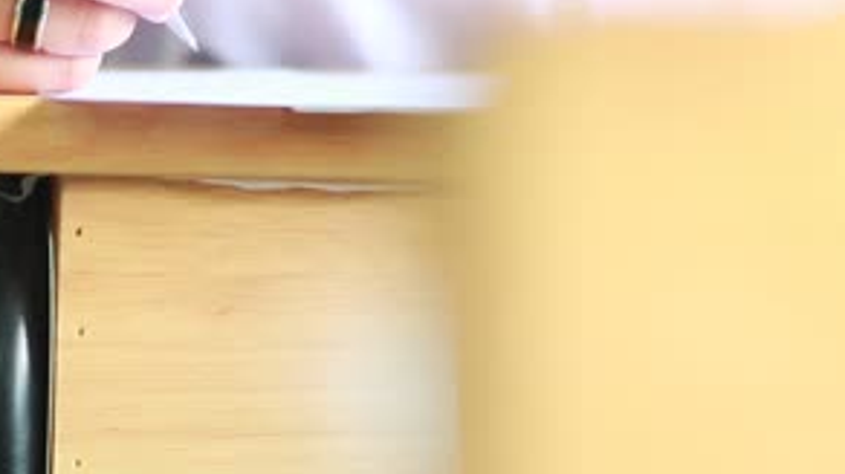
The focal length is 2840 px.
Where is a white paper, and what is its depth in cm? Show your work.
Location: (287, 88)
Endpoints: (56, 93), (484, 93)
Size in pixels = 484 - 56 = 428 px
Real size ~ 12.5 cm
Depth = focal length * real size / size in pixels = 2840 * 12.5 / 428 = 82.9 cm
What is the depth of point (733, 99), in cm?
58.4
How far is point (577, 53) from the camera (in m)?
0.582
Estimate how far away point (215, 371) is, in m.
0.906
